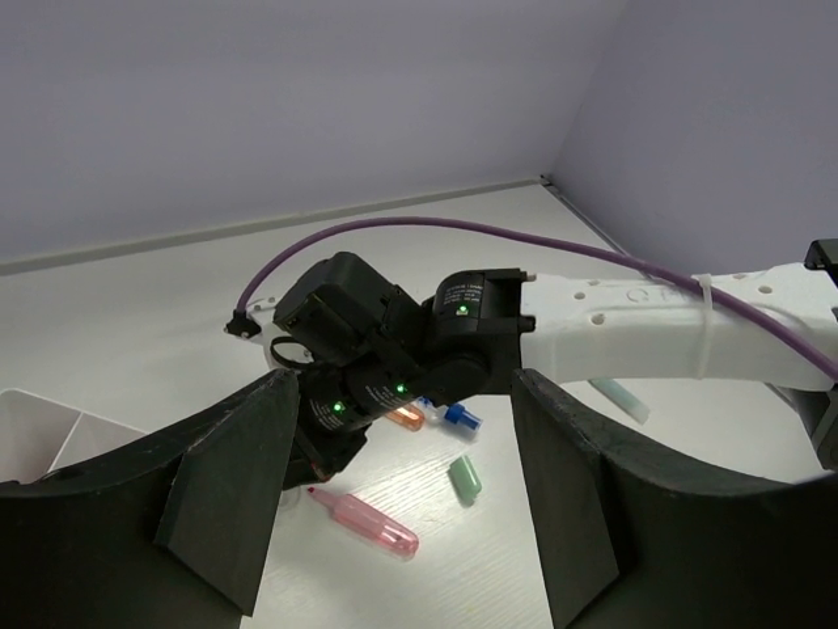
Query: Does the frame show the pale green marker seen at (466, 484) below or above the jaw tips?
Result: below
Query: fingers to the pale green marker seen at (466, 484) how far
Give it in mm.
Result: about 405 mm
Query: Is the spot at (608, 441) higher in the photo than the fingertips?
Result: no
